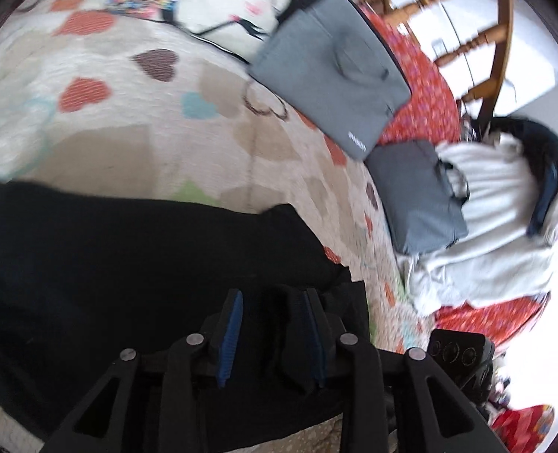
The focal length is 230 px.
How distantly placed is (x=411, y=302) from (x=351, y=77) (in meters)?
0.584

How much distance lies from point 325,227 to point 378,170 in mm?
409

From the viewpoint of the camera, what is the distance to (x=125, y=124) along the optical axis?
0.169m

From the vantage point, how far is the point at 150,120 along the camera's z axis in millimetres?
191

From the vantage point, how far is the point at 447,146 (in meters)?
0.604

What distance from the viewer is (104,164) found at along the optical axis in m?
0.146

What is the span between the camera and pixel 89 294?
0.097 meters

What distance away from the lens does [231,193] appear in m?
0.229

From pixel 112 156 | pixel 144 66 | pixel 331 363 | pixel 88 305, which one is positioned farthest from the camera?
pixel 144 66

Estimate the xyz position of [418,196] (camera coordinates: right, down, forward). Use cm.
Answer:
(39.9, -8.8, 56.0)

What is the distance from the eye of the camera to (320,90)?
41.3 cm

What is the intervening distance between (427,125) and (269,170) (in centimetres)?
62.5

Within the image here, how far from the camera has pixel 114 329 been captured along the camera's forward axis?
10.1 cm

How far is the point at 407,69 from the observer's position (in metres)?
0.419

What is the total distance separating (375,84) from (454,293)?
0.627 m

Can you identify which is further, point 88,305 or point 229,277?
point 229,277

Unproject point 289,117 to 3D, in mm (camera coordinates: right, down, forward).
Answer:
(20, -202, 390)

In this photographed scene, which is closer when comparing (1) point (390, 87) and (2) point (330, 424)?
(2) point (330, 424)

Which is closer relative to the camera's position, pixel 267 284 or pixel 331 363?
pixel 331 363

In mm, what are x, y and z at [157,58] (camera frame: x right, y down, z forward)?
(-165, -235, 217)

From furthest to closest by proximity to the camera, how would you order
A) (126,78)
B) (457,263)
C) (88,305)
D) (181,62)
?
(457,263), (181,62), (126,78), (88,305)

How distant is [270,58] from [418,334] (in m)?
0.729

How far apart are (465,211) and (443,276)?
0.725ft
